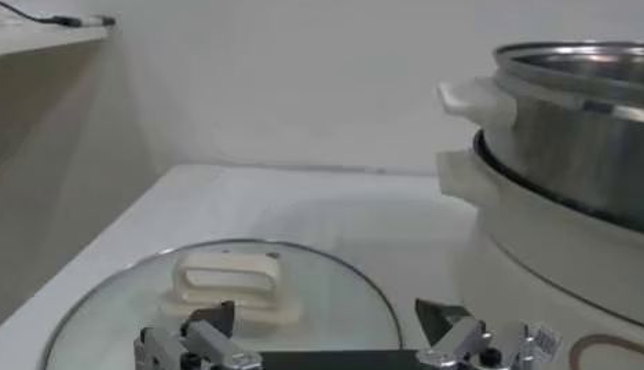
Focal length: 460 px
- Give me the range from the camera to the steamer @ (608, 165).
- roughly 9.8 in
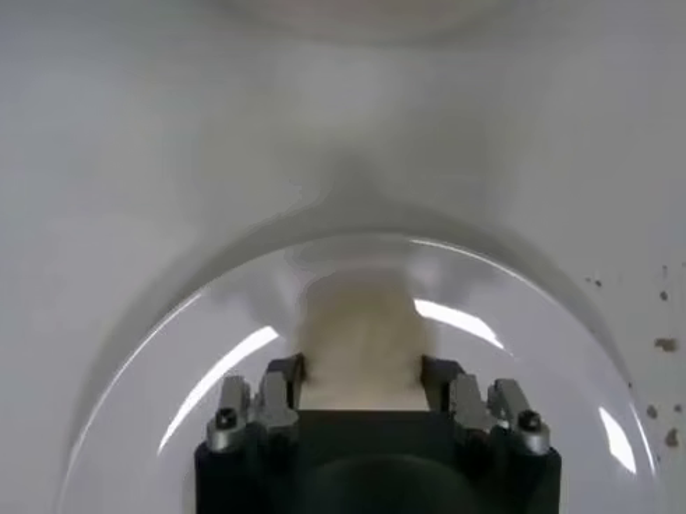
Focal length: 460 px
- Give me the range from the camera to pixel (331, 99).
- roughly 10.5 in
